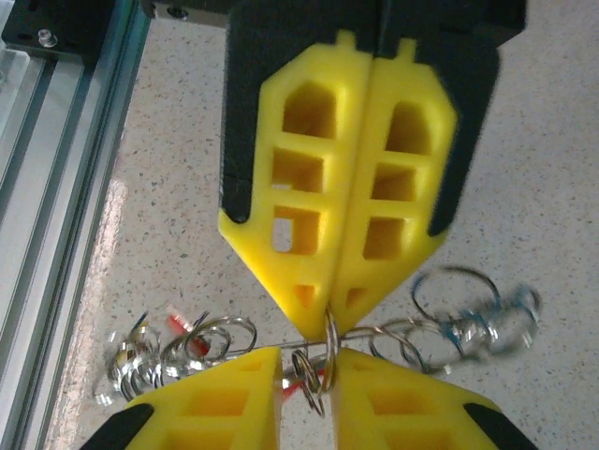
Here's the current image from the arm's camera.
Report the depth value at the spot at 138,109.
The spot at 138,109 sits about 303 millimeters away.
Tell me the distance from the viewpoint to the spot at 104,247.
About 263 millimeters.
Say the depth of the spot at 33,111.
The camera is 286 millimeters from the spot at 33,111.
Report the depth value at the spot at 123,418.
60 millimeters, roughly.
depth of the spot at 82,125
I'd estimate 291 millimeters.
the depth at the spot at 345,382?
71 millimeters, roughly.
